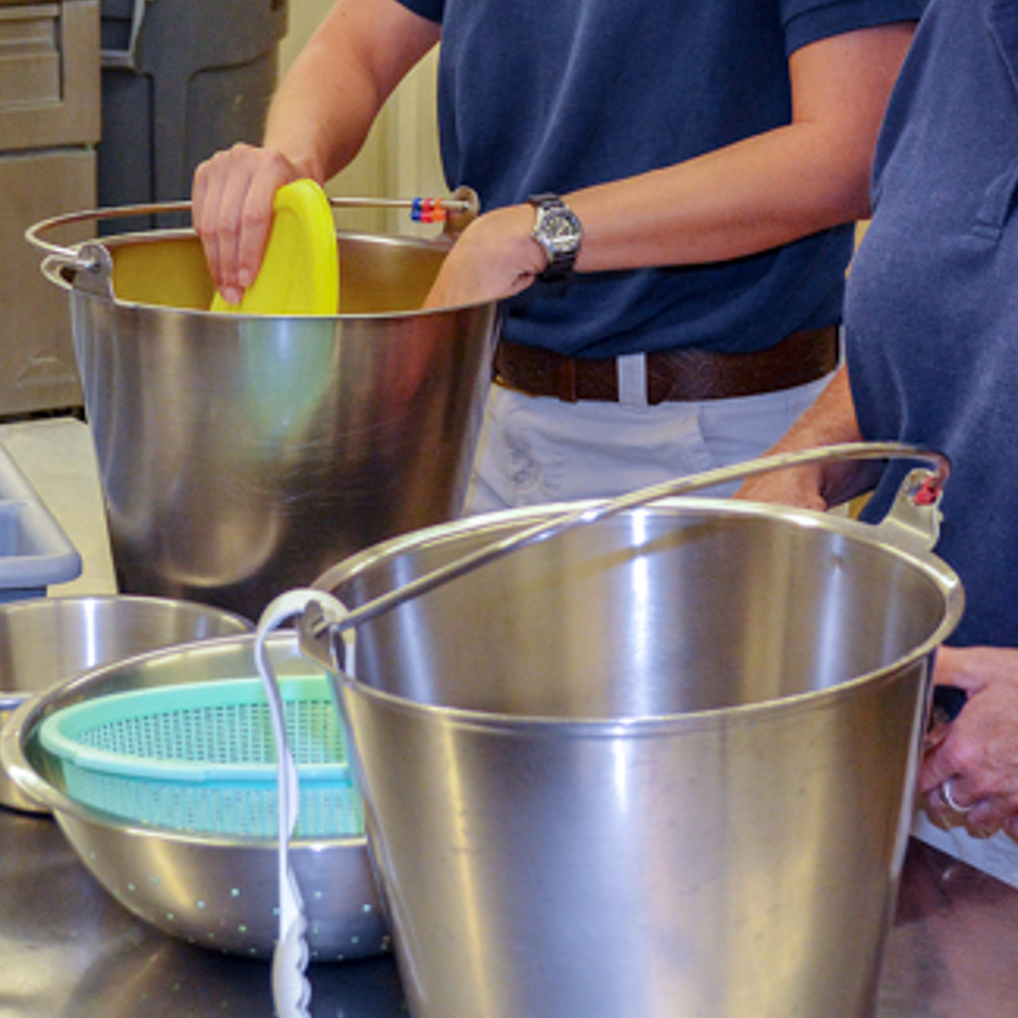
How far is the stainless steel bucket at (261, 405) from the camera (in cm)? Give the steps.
Edges: (71, 334), (498, 334)
Physical size ≈ 23.3 cm
Size in the image = 498 − 71 = 427 px
Focal length ≈ 2640 px
Distance from the camera = focal length × physical size / size in the image = 2640 × 23.3 / 427 = 144.1 cm
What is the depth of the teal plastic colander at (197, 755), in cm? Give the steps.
Edges: (47, 773), (346, 748)
Physical size ≈ 14.2 cm
Size in the image = √((346 − 47)² + (773 − 748)²) = 300 px
Distance from the camera = focal length × physical size / size in the image = 2640 × 14.2 / 300 = 125.0 cm
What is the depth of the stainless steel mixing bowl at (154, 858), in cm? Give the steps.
Edges: (3, 724), (385, 948)
Physical size ≈ 19.9 cm
Size in the image = √((385 − 3)² + (948 − 724)²) = 443 px
Distance from the camera = focal length × physical size / size in the image = 2640 × 19.9 / 443 = 118.6 cm
